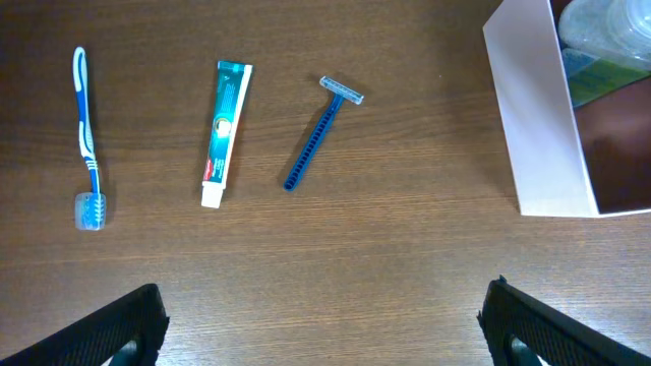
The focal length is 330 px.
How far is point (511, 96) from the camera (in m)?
0.291
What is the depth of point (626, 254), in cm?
30.2
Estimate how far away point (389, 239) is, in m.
0.313
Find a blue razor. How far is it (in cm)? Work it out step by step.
Location: (344, 93)
Edges: (288, 191), (343, 86)
Apparent size = sqrt((343 - 288)^2 + (191 - 86)^2) = 119 px
True size: about 11.4 cm
Distance from the camera = focal length * true size / apparent size = 330 * 11.4 / 119 = 31.6 cm
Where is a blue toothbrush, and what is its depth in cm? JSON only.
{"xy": [92, 199], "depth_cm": 31.7}
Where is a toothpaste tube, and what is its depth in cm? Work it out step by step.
Location: (234, 72)
Edges: (213, 207), (235, 63)
Apparent size = sqrt((235 - 213)^2 + (207 - 63)^2) = 146 px
True size: about 14.5 cm
Distance from the camera = focal length * true size / apparent size = 330 * 14.5 / 146 = 32.8 cm
